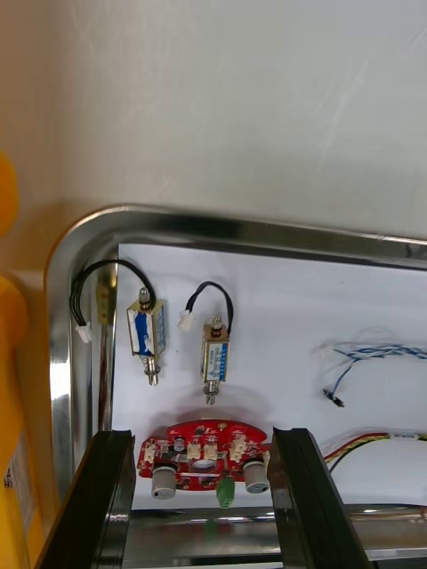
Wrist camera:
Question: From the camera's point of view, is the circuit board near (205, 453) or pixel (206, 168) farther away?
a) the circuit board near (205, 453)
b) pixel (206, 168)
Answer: a

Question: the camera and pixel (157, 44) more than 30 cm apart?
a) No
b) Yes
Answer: a

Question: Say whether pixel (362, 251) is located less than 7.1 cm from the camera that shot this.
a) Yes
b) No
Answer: b

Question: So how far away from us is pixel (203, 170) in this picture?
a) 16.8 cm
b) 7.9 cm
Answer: a

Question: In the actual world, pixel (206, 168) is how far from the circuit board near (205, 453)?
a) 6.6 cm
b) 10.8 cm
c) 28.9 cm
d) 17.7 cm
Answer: d

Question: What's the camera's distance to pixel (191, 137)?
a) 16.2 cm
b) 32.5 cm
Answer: a

